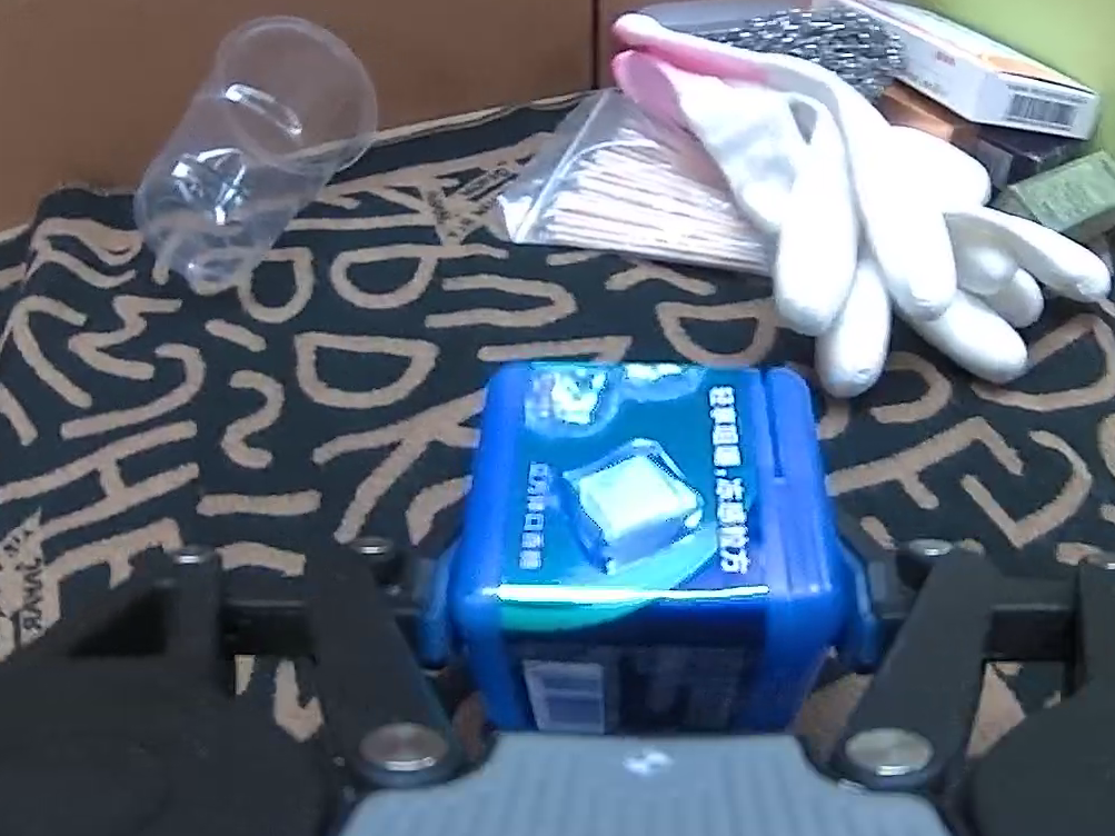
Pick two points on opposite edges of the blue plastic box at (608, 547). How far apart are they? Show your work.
Physical size ≈ 5.5 cm
Endpoints: (457, 544), (845, 553)
Apparent size = √((845 − 457)² + (553 − 544)²) = 388 px
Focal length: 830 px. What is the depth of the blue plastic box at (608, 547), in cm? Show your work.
Distance = focal length × physical size / apparent size = 830 × 5.5 / 388 = 11.8 cm
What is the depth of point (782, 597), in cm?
10.5
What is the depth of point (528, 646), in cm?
10.5
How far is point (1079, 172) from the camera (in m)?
0.264
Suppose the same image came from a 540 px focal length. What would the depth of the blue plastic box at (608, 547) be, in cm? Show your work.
Distance = focal length × physical size / apparent size = 540 × 5.5 / 388 = 7.7 cm
